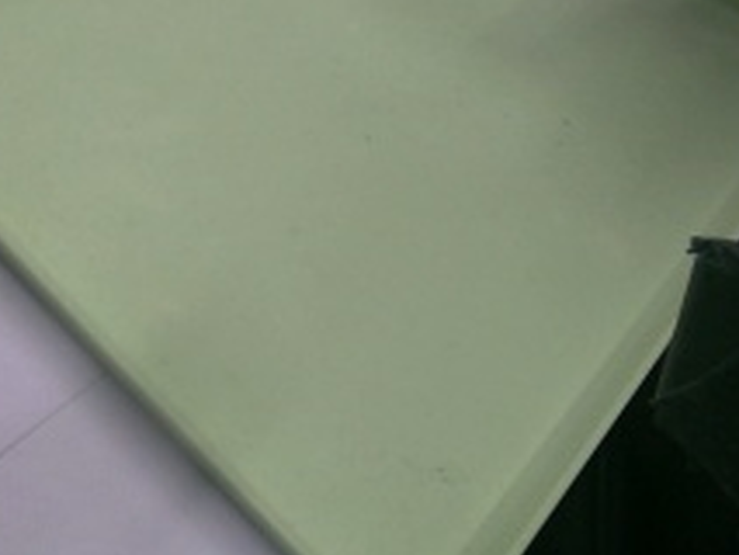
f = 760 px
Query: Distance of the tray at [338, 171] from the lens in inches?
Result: 10.4 inches
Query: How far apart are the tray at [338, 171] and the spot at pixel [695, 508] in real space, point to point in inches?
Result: 6.2 inches
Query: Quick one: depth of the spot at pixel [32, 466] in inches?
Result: 6.8 inches
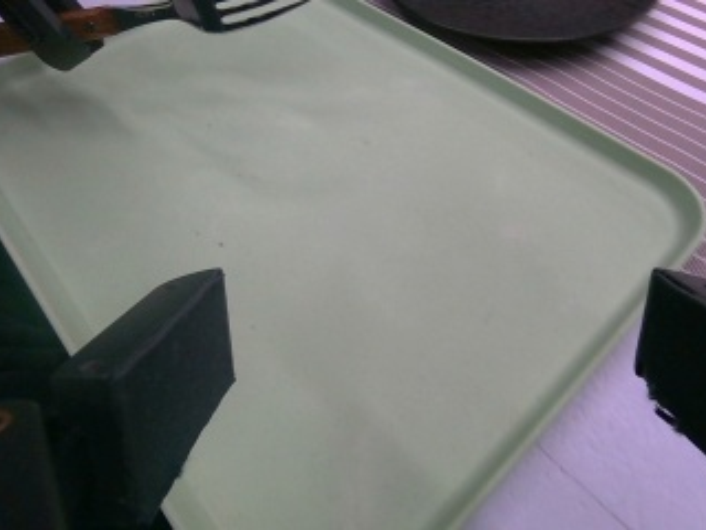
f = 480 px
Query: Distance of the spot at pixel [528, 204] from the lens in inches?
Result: 9.4 inches
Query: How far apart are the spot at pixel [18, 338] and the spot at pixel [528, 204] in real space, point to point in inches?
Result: 9.6 inches
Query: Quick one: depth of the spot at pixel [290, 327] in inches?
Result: 8.3 inches
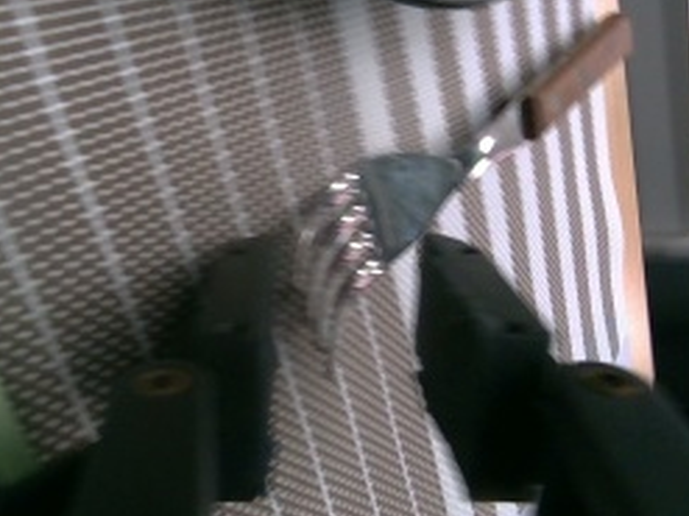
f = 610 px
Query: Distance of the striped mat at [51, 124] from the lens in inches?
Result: 3.0 inches
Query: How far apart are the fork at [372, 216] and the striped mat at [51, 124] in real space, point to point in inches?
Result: 2.6 inches
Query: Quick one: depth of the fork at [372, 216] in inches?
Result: 4.9 inches
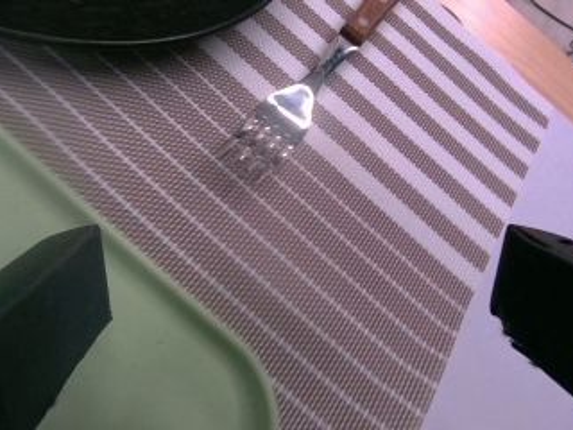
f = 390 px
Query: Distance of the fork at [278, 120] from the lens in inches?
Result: 6.7 inches
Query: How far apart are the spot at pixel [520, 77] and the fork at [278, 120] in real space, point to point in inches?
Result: 6.8 inches
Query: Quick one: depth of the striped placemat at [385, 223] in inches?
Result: 6.9 inches
